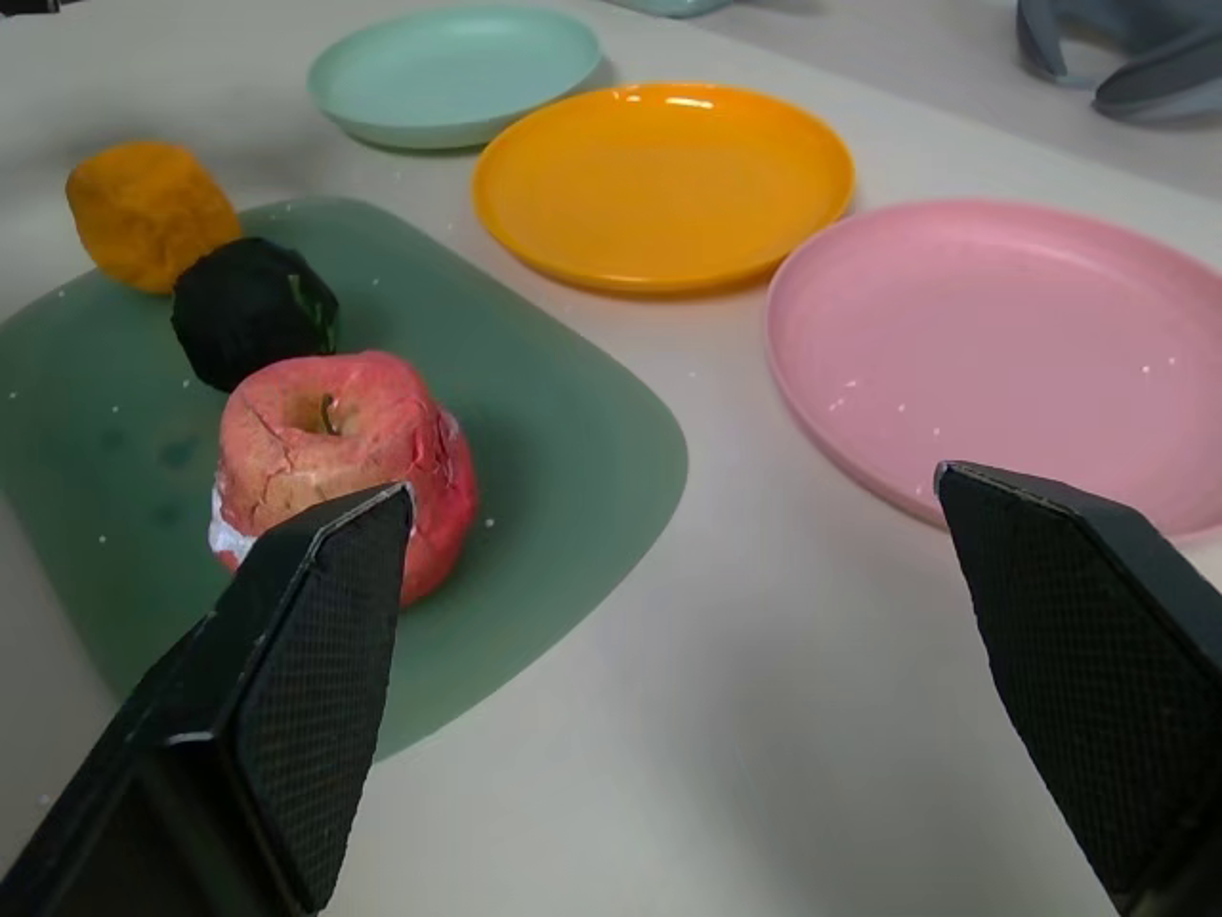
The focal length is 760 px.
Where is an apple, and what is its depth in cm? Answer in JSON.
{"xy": [316, 428], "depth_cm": 21.2}
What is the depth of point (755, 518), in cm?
26.2
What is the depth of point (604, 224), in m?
0.384
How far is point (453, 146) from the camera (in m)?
0.448
